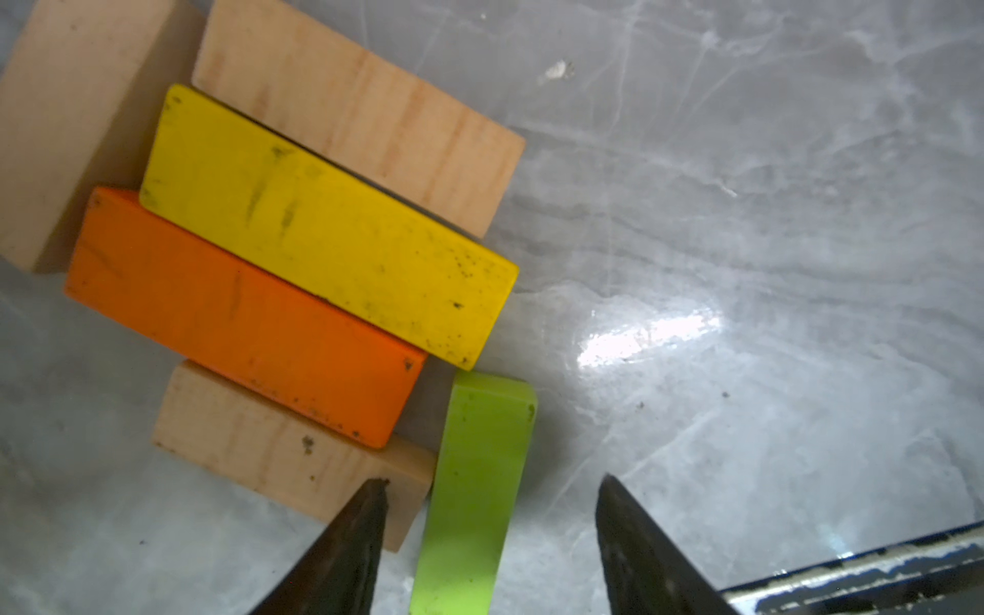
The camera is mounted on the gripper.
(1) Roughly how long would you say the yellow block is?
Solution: approximately 0.090 m
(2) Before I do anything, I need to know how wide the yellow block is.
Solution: approximately 0.029 m
